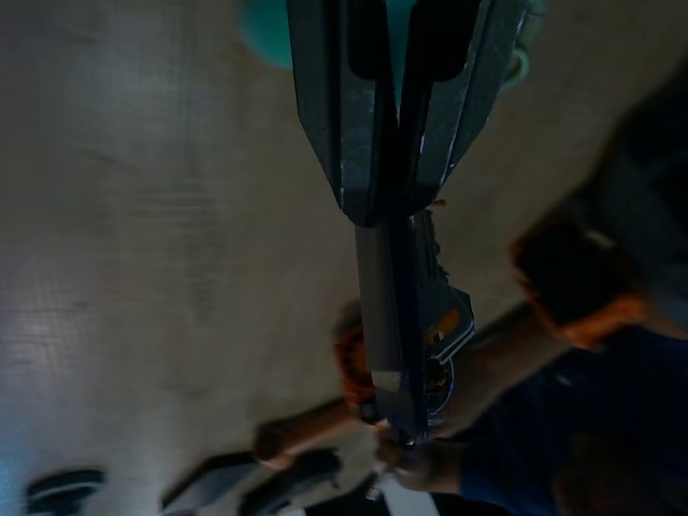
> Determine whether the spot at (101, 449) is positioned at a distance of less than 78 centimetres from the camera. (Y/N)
Y.
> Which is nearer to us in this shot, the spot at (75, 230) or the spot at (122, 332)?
The spot at (75, 230).
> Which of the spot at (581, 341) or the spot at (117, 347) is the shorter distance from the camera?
The spot at (117, 347).
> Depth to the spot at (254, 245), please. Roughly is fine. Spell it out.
Twenty-three centimetres.
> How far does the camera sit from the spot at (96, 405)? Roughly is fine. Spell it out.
Thirty-one centimetres.
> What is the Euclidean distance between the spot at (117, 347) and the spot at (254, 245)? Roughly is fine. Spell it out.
Eleven centimetres.
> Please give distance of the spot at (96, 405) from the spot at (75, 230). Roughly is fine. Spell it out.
Nineteen centimetres.
